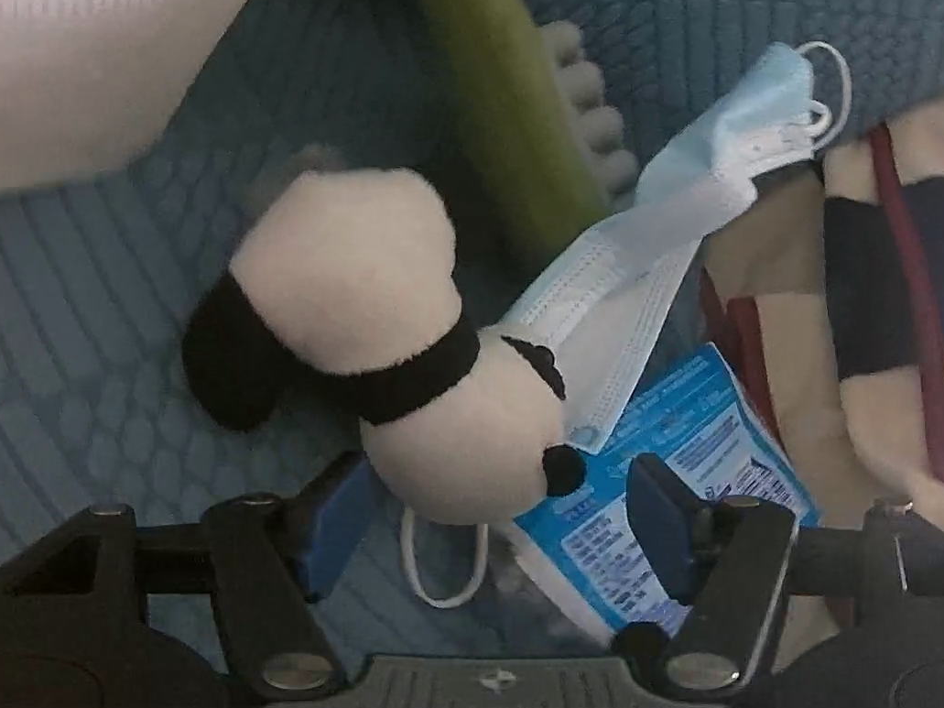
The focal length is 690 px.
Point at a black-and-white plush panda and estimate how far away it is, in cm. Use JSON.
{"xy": [366, 320], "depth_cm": 16.3}
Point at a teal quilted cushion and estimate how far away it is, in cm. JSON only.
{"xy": [0, 393], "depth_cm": 13.4}
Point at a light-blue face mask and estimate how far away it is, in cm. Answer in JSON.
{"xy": [678, 210], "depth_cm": 20.8}
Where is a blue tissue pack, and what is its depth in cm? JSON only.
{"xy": [607, 538], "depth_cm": 21.8}
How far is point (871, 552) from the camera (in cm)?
8.2
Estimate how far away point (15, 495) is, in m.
0.13
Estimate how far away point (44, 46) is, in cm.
10.2
